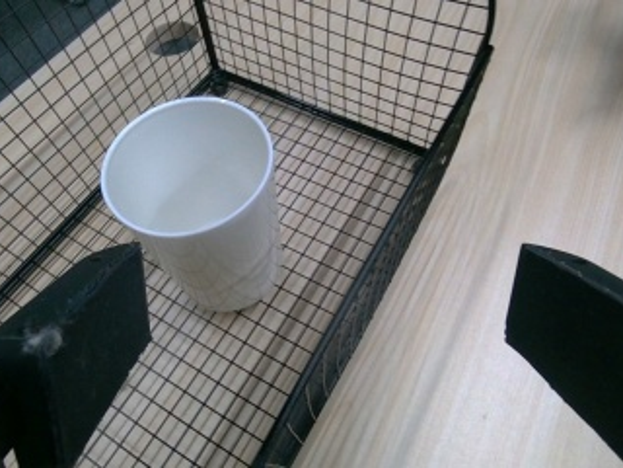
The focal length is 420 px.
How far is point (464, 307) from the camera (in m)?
0.252
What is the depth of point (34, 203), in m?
0.304
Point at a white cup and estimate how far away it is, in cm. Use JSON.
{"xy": [187, 186], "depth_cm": 23.9}
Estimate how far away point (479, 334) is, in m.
0.244
